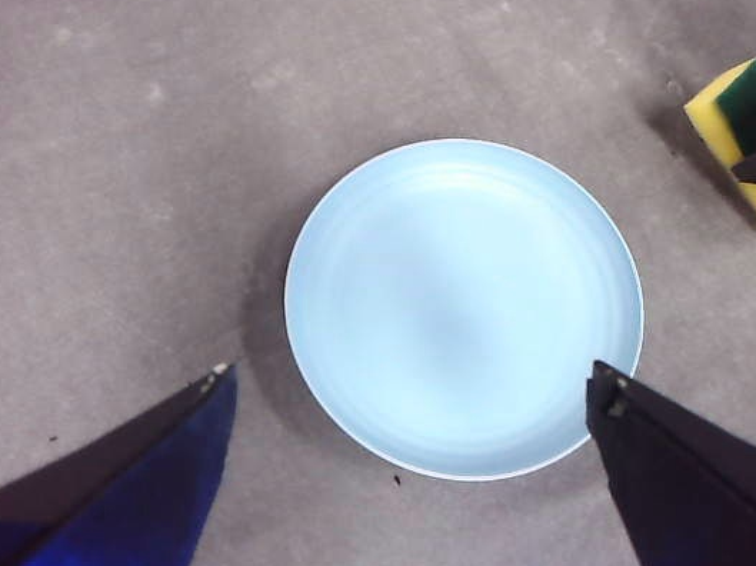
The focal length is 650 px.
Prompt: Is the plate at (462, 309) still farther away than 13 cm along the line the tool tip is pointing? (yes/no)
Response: Yes.

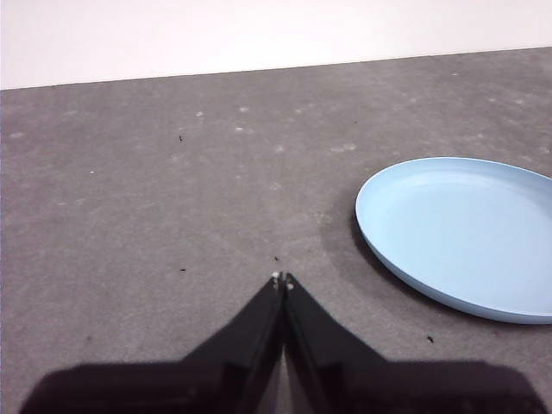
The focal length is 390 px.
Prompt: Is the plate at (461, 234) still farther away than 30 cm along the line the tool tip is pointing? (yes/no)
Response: No.

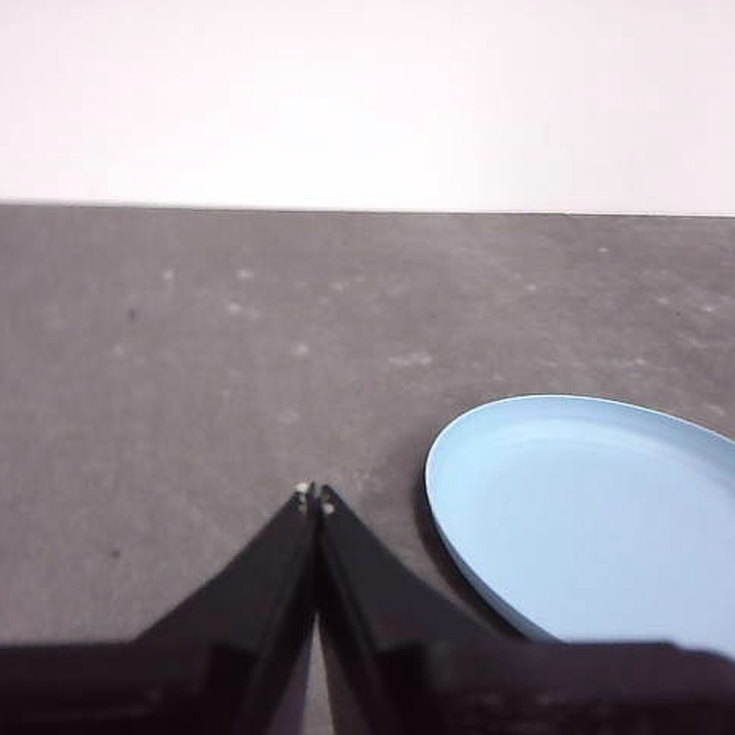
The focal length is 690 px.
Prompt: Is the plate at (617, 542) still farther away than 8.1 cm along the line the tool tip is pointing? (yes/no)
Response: Yes.

